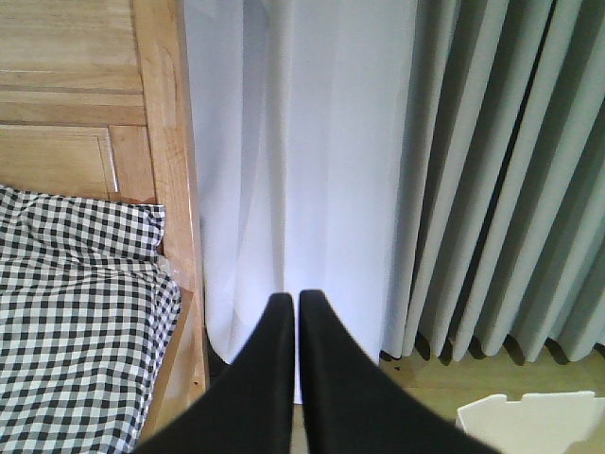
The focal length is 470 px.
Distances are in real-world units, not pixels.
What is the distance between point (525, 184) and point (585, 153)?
0.474 feet

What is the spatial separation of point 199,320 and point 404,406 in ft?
3.180

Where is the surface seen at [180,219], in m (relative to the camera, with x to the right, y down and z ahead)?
(-0.208, 0.024, 0.865)

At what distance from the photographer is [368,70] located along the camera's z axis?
854 millimetres

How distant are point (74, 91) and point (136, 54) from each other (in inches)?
4.86

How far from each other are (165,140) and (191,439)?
77.1 cm

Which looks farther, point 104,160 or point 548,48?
point 548,48

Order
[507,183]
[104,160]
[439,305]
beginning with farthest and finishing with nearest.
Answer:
[439,305] → [507,183] → [104,160]

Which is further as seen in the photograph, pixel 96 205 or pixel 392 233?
pixel 392 233

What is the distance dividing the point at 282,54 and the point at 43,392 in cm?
60.9

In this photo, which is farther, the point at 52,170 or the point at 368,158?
the point at 368,158

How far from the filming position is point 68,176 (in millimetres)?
833

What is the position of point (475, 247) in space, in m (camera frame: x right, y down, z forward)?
(0.453, 0.100, 1.168)

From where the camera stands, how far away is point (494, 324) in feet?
4.219

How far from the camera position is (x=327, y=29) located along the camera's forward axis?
0.824m

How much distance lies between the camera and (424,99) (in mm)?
964

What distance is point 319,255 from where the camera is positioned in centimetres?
99.9

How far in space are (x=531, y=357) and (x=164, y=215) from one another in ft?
3.593

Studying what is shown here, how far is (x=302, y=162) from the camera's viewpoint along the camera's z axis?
0.896m

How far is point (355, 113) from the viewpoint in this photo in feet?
2.915

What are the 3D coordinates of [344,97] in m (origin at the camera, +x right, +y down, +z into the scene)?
(0.097, -0.204, 0.880)

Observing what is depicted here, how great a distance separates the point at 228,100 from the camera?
2.968 feet

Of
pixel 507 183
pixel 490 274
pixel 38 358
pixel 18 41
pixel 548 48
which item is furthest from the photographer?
pixel 490 274
